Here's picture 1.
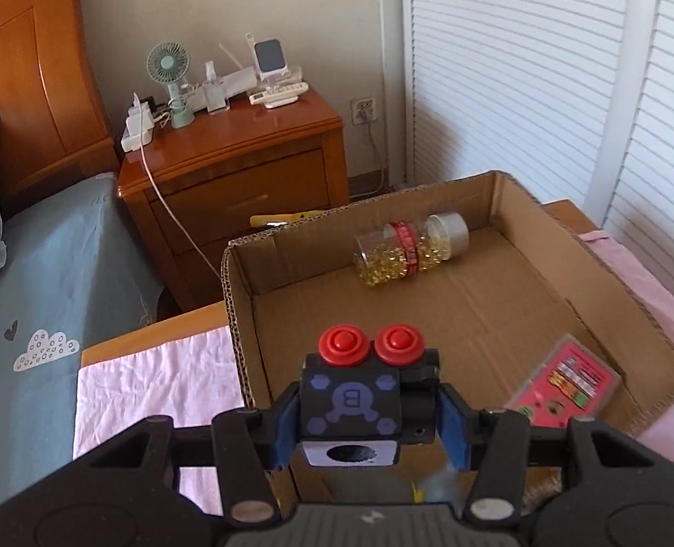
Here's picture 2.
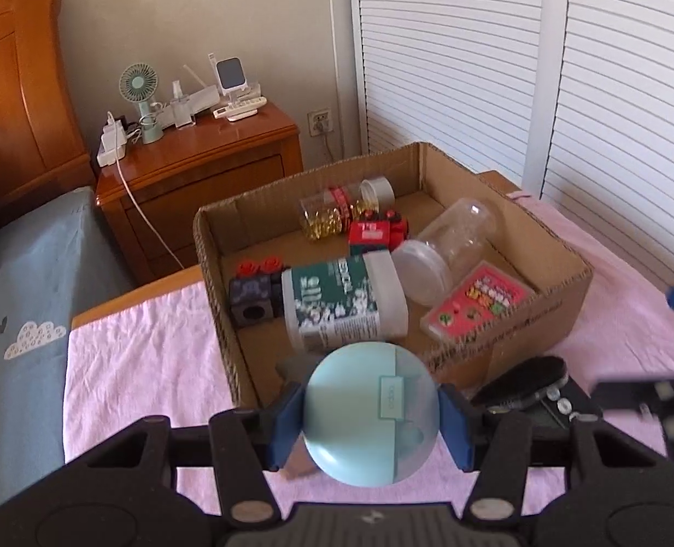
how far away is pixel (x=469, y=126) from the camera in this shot 0.847 m
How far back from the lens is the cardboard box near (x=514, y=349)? 0.255 m
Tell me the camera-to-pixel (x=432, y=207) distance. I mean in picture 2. 0.431 m
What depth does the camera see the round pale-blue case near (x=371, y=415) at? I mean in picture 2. 0.131 m
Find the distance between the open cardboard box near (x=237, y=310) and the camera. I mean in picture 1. 0.272 m
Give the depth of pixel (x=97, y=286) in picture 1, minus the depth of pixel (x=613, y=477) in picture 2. 0.526 m
